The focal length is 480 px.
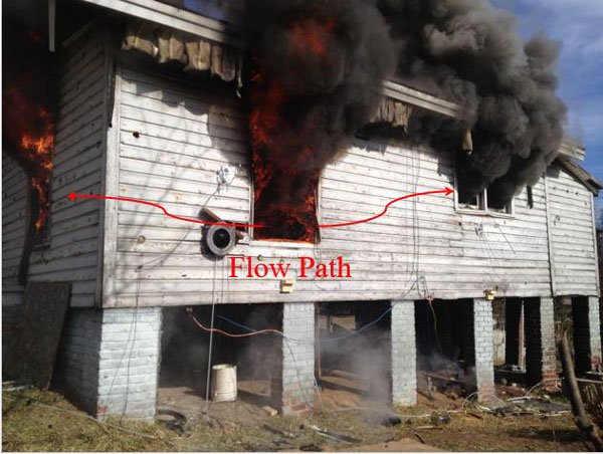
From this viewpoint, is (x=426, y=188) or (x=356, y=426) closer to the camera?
(x=356, y=426)

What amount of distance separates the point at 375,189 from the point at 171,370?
654cm

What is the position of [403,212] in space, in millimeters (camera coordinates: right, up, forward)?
(2256, 322, 10594)

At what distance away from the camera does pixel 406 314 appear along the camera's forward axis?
10398 millimetres

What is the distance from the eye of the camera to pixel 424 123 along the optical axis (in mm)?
10711

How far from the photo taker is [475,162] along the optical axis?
1153 cm

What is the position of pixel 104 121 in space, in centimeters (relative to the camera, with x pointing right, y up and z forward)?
(-294, 158, 712)

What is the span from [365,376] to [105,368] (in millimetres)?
6014

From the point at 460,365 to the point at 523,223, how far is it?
14.7 feet

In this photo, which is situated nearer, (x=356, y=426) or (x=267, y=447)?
(x=267, y=447)

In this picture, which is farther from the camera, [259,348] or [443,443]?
[259,348]

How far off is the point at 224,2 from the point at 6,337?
7.33 m

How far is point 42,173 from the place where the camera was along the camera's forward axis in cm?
933

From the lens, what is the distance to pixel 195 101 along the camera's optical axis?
7.80 meters

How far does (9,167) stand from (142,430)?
7942 millimetres

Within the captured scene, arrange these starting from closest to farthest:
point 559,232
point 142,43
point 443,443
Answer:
point 142,43 < point 443,443 < point 559,232

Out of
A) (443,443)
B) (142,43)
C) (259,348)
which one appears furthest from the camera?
(259,348)

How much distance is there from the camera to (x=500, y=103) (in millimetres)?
11281

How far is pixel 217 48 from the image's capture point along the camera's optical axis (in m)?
7.46

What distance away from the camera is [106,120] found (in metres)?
7.04

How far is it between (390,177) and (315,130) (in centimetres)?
282

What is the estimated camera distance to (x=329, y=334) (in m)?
15.8

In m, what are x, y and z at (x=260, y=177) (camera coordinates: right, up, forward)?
(-0.73, 0.89, 8.55)
